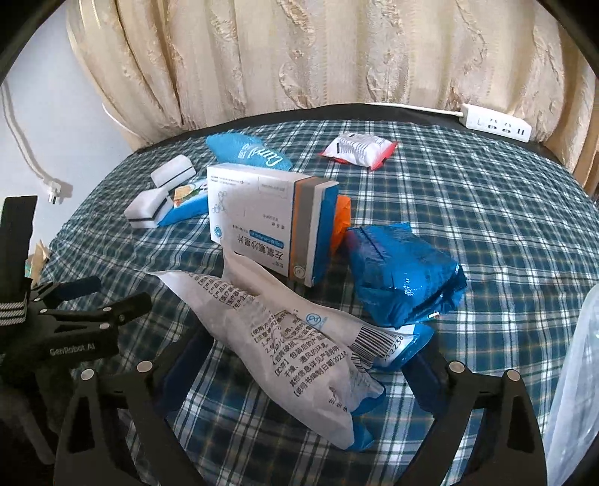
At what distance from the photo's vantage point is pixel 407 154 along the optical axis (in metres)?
0.241

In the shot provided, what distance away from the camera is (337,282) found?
149 millimetres

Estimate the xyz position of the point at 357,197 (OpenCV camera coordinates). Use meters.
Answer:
(0.052, -0.051, 0.202)

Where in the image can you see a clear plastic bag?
(577, 374)

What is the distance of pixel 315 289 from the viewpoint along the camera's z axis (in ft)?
0.485

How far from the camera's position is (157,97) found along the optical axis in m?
0.381

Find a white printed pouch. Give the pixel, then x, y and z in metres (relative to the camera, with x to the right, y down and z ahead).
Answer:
(300, 337), at (0.000, 0.031, 0.082)

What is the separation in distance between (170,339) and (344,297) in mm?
125

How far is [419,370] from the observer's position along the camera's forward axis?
7.2cm

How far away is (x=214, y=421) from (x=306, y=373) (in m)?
0.081

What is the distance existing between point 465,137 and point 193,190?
1.332 feet

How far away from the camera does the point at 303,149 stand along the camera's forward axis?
0.281 meters

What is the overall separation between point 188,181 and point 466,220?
34.0cm

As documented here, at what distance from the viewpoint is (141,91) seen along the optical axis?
1.134 ft

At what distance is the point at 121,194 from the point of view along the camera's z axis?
0.338m

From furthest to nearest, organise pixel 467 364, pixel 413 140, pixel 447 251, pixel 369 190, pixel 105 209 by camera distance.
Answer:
1. pixel 105 209
2. pixel 413 140
3. pixel 369 190
4. pixel 447 251
5. pixel 467 364

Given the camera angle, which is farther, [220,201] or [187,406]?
[220,201]

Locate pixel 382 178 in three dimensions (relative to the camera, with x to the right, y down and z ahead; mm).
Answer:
(83, -76, 215)

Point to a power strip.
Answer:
(498, 125)

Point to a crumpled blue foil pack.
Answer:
(404, 277)

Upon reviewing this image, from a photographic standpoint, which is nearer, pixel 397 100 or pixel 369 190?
pixel 369 190
